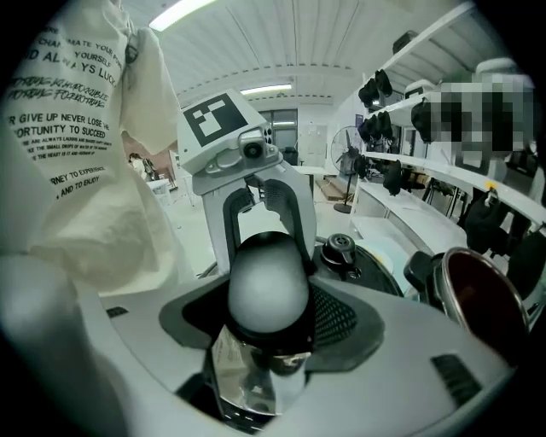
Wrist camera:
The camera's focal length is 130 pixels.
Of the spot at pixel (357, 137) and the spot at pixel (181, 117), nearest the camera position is the spot at pixel (181, 117).
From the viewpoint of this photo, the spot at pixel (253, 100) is 3704 mm away.
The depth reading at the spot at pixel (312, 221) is 125 mm.
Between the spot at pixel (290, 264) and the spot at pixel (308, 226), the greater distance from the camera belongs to the spot at pixel (308, 226).
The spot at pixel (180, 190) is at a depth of 4028 mm.
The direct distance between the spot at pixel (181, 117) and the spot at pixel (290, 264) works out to 176 mm.
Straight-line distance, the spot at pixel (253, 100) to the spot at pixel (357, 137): 3882 mm.
